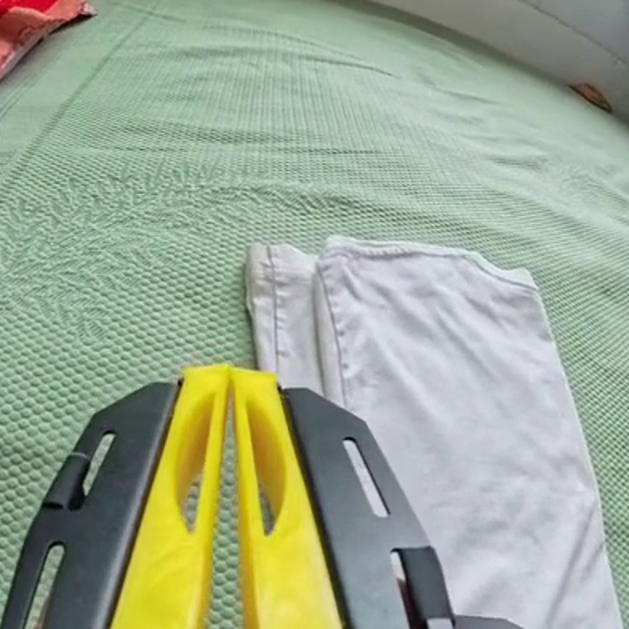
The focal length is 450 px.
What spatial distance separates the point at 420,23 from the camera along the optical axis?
43.72 inches

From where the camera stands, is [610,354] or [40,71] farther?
[40,71]

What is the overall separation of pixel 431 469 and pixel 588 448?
6.57 inches

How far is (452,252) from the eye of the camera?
406mm

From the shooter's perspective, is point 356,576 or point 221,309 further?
point 221,309

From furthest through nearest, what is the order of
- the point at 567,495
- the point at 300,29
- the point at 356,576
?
1. the point at 300,29
2. the point at 567,495
3. the point at 356,576

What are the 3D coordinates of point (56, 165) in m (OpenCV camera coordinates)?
(-0.226, -0.145, 0.359)

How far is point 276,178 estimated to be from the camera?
407 mm

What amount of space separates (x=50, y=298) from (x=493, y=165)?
1.849 feet

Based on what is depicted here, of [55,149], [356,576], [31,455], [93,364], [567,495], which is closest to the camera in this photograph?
[356,576]

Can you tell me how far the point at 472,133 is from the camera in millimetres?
656

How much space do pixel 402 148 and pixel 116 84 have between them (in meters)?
0.349

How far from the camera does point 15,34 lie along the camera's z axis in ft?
1.417

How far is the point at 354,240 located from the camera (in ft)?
1.229

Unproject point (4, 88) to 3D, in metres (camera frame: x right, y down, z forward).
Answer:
(-0.361, -0.299, 0.437)

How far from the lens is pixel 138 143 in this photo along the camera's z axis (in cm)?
40.6

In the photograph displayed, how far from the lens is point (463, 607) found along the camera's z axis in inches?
8.79

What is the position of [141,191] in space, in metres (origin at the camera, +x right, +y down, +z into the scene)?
(-0.143, -0.110, 0.362)

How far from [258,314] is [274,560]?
231 millimetres

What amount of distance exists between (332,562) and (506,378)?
0.301 metres

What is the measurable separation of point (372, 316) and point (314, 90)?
393mm

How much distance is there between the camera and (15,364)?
23.1 cm

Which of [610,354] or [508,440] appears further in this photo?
[610,354]
